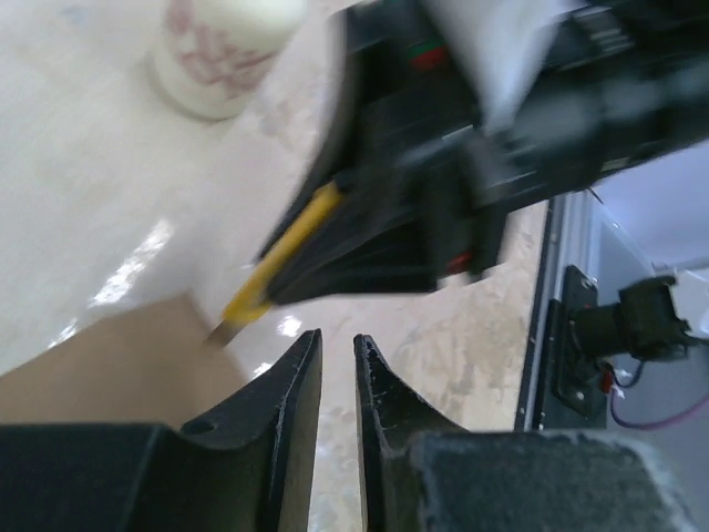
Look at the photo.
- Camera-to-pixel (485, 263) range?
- ~15.9 centimetres
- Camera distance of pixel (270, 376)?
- ~10.1 centimetres
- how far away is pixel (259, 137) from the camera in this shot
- ~36.6 centimetres
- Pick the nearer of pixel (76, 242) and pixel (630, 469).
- pixel (630, 469)
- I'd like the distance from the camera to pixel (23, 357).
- ~23.3 centimetres
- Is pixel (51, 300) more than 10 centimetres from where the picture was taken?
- yes
